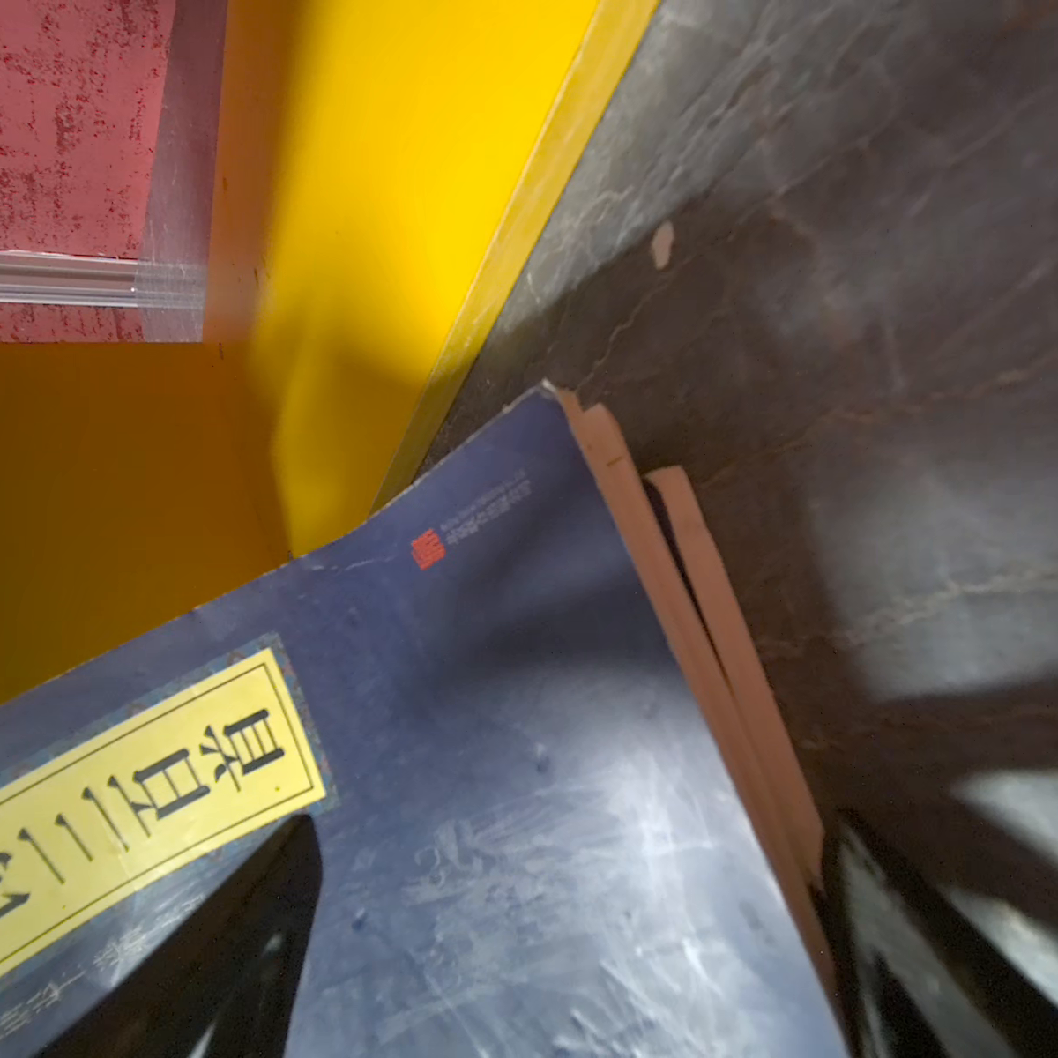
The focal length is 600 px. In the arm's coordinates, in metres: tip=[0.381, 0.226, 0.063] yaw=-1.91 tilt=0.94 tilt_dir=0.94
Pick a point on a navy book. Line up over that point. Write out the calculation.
Navy book: at (631, 945)
Spot straight below the gripper: (576, 838)
Offset right in the picture: about 0.009 m
Offset up in the picture: about -0.015 m
Picture right, in the arm's axes = (cos(yaw), sin(yaw)) = (cos(-1.91), sin(-1.91)) = (-0.333, -0.943)
Picture up, in the arm's axes = (-sin(yaw), cos(yaw)) = (0.943, -0.333)
Move = offset right * picture right + offset up * picture up = 0.009 * (-0.333, -0.943) + (-0.015) * (0.943, -0.333) = (-0.017, -0.003) m
Target = tip + move = (0.381, 0.226) + (-0.017, -0.003) = (0.364, 0.223) m
Distance to move = sqrt((-0.017)^2 + (-0.003)^2) = 0.017 m
Lined up before moving (within 0.02 m)? 0.017 < 0.02, so yes
